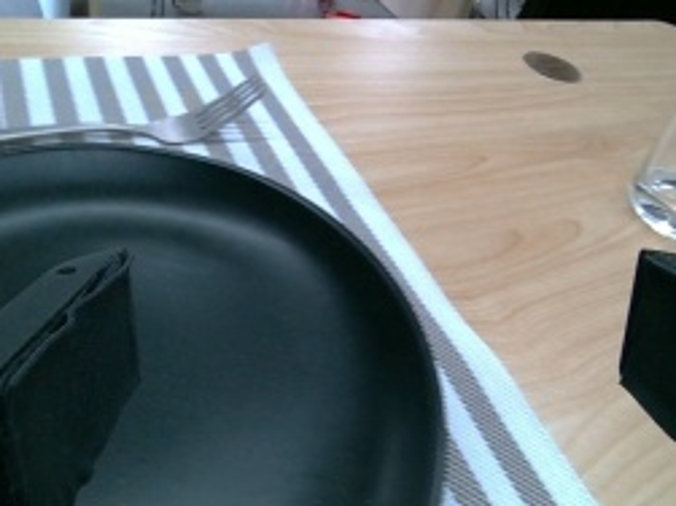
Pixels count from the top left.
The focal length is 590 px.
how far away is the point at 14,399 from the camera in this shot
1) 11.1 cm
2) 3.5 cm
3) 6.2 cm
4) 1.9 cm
3
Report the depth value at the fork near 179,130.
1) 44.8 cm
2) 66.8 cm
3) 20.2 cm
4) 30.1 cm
4
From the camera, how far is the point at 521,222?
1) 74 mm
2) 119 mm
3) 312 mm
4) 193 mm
3
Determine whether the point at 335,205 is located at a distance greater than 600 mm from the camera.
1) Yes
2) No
2
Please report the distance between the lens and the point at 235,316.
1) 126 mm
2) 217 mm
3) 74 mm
2
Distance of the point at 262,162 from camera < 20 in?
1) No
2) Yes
2
